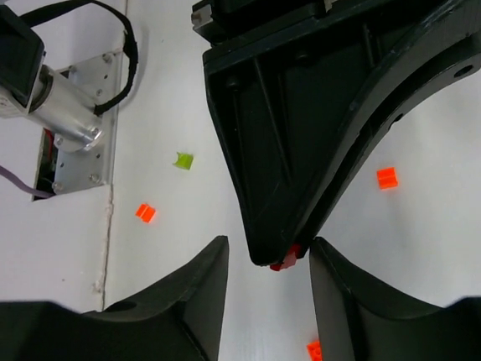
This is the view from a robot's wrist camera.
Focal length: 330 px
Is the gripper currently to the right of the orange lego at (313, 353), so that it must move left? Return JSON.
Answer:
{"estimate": false}
